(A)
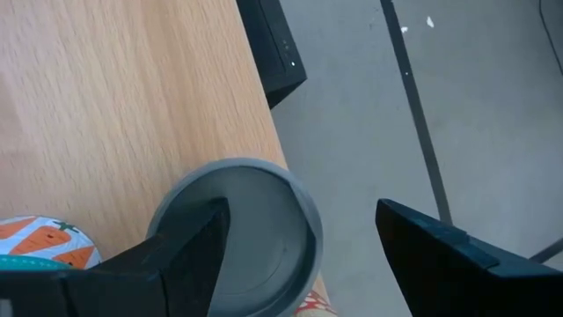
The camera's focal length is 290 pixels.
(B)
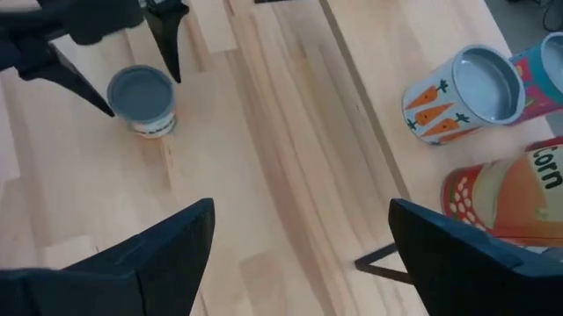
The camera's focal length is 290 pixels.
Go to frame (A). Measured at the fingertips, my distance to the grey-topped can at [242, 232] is 2.8 cm.
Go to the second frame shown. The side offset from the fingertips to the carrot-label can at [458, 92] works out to 11.5 cm to the right.
